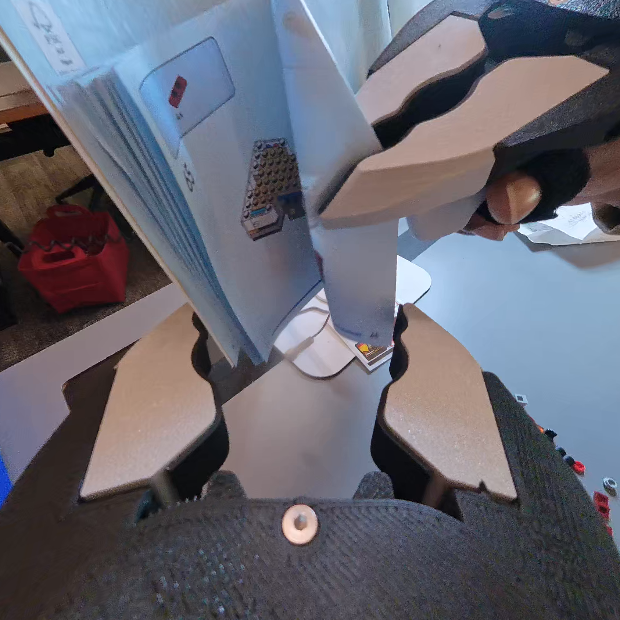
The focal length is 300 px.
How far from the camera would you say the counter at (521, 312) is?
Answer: 365 millimeters
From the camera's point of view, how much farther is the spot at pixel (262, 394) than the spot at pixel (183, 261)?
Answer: 199 millimeters
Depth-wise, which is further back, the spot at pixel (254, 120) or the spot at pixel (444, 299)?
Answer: the spot at pixel (444, 299)
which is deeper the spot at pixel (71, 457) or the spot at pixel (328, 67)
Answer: the spot at pixel (328, 67)
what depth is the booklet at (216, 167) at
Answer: 99 millimeters
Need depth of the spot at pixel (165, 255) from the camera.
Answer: 90 millimeters
